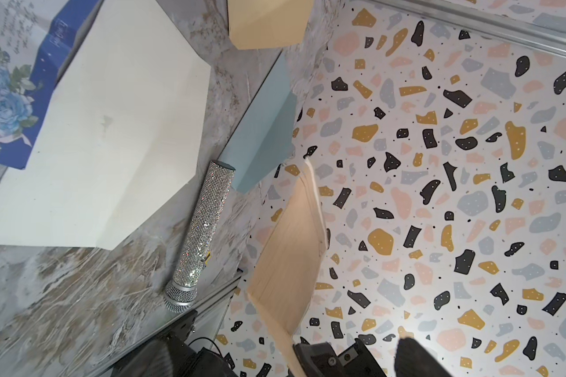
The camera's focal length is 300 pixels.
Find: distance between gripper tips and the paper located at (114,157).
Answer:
25.9 cm
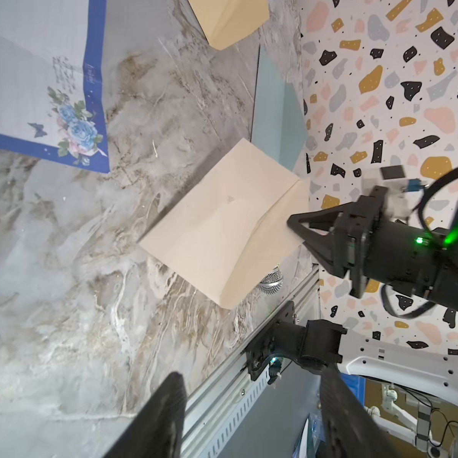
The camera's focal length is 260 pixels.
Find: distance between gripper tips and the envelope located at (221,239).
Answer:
21.9 cm
